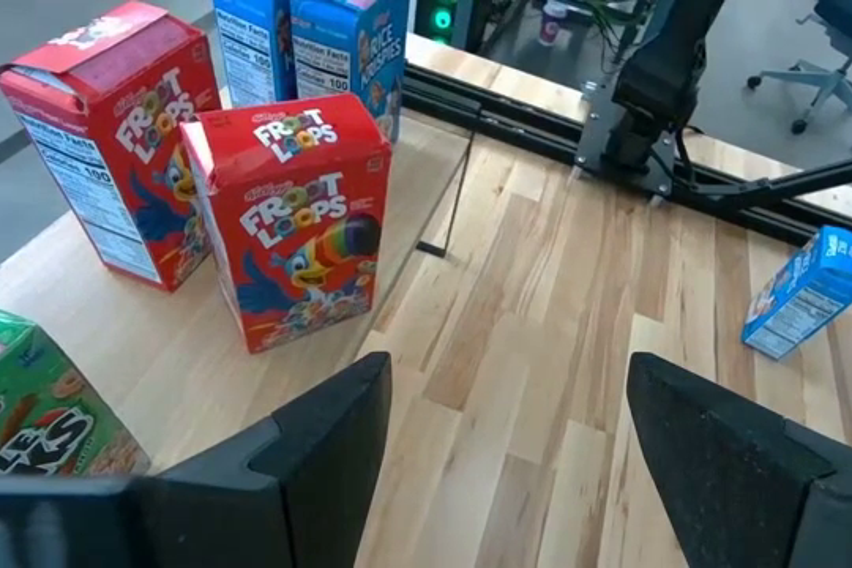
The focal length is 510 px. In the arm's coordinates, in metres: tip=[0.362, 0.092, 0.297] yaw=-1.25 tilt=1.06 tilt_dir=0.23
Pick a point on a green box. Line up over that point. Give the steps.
Green box: at (41, 425)
Going straight down, the gripper lands: below the image
Gap right in the image ≈ -0.133 m
Gap up in the image ≈ 0.013 m
Image right, in the arm's axes = (cos(yaw), sin(yaw)) = (cos(-1.25), sin(-1.25)) = (0.315, -0.949)
Image up, in the arm's axes = (-sin(yaw), cos(yaw)) = (0.949, 0.315)
Move = gap right × image right + gap up × image up = -0.133 × (0.315, -0.949) + 0.013 × (0.949, 0.315) = (-0.030, 0.130) m
New position = tip + move = (0.362, 0.092) + (-0.030, 0.130) = (0.332, 0.222) m
Length of the move = √((-0.030)² + 0.130²) = 0.133 m
Lined up to begin with (within 0.02 m)? 0.133 ≥ 0.02, so no
